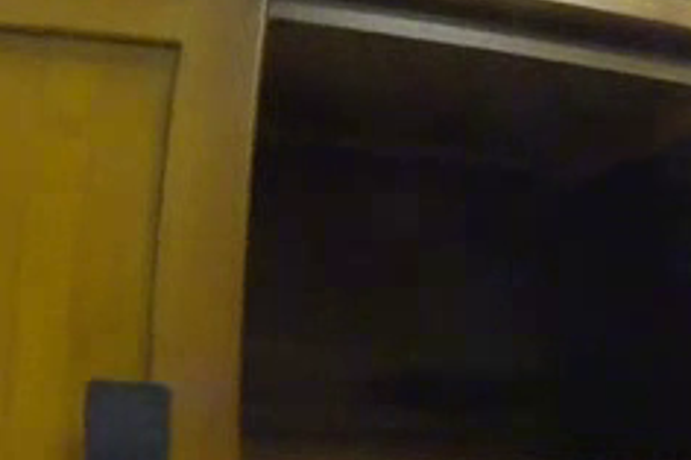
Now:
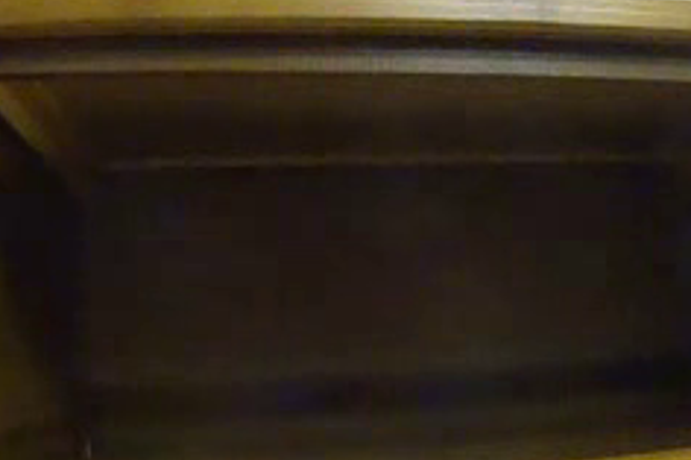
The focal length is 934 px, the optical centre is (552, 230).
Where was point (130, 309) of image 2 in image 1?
out of view
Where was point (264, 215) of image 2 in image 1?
hidden
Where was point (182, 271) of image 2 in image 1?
out of view
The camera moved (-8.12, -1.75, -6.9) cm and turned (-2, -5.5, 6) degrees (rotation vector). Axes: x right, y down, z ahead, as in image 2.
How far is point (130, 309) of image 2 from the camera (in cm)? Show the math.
Match in image 1: out of view, so can't triangulate
Depth by eye ≈ 67.2 cm
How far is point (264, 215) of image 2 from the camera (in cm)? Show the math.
Match in image 1: hidden, so can't triangulate
Depth by eye ≈ 72.1 cm
